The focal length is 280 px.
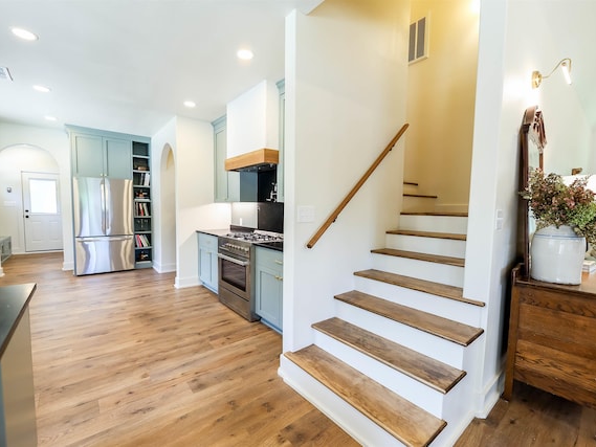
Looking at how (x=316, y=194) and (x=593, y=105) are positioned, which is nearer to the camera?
(x=316, y=194)

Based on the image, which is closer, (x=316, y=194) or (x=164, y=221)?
(x=316, y=194)

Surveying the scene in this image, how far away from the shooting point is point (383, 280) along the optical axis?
222 centimetres

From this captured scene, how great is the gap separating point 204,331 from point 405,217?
2.39 meters

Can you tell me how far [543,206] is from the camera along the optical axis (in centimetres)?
184

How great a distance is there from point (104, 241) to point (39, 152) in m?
4.28

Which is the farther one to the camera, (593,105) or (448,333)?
(593,105)

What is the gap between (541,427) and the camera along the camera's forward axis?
1728mm

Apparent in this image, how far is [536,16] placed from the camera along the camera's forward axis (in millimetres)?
1995

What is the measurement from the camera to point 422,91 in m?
3.76

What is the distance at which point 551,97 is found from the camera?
2.58 metres

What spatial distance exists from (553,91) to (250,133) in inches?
116

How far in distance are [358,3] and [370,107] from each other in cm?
79

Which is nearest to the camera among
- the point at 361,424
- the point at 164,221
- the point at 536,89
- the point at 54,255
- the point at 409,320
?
the point at 361,424

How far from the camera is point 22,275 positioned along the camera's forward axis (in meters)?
4.60

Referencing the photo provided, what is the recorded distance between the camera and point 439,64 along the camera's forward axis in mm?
3588

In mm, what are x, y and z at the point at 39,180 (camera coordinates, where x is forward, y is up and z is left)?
(6799, 1114, 6733)

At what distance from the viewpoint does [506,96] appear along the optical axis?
1728mm

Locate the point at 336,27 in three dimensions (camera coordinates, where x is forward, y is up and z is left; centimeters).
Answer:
(214, 151, -29)

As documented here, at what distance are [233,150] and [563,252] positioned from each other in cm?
327

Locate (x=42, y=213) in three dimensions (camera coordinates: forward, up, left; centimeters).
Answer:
(683, 27, 668)

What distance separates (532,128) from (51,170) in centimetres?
955

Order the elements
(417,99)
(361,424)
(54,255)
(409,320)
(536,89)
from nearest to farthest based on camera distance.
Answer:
(361,424)
(409,320)
(536,89)
(417,99)
(54,255)
